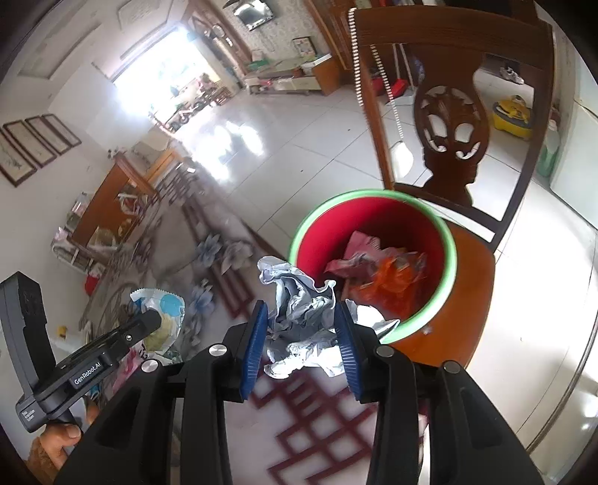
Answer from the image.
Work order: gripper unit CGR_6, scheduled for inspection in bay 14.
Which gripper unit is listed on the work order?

Unit CGR_6.

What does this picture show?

A gripper with blue-tipped fingers is over a patterned table near a crumpled silvery wrapper, with a tub of wrappers on a chair and a bright, tiled room beyond.

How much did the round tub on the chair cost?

I can't tell its price from the photo.

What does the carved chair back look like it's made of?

It looks like it's made of wood.

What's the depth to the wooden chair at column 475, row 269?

43.9 cm.

